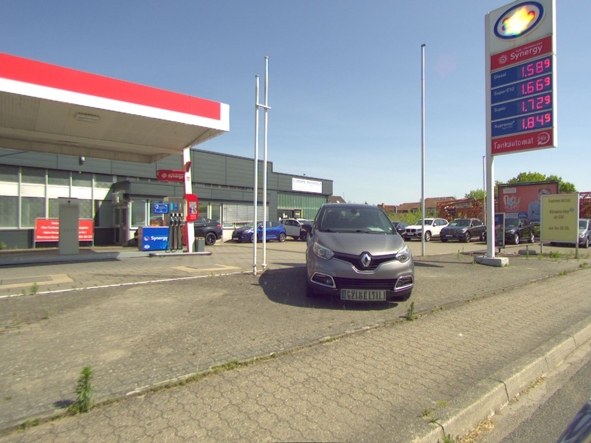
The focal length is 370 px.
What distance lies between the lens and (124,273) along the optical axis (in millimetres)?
8907

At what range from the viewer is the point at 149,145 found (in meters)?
13.9

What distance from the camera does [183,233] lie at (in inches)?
588

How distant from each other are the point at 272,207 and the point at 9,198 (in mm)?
16788

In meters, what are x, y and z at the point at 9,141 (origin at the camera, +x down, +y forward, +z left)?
(-2.96, 14.49, 11.02)

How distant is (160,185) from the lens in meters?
21.1

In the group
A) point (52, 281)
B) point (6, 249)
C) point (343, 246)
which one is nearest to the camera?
point (343, 246)

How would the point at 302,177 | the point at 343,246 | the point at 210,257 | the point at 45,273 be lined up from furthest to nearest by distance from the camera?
the point at 302,177 → the point at 210,257 → the point at 45,273 → the point at 343,246

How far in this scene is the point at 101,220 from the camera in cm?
2103

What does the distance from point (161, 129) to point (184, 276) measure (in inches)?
244

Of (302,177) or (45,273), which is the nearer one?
(45,273)

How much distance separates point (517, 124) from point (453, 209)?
27.7 metres

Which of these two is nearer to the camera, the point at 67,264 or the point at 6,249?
the point at 67,264

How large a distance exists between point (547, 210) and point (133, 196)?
1950cm

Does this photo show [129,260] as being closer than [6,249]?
Yes

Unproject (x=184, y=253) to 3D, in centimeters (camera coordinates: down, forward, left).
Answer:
(117, 1406, 418)

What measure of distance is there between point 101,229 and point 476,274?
64.4ft

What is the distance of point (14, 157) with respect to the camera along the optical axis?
707 inches

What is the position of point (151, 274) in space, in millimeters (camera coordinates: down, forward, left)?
(1182, 8724, 3376)

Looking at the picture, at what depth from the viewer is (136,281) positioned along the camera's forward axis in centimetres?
755

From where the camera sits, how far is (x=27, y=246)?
18.4 meters

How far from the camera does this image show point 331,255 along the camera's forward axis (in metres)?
5.54

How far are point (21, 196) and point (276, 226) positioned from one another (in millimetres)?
13984
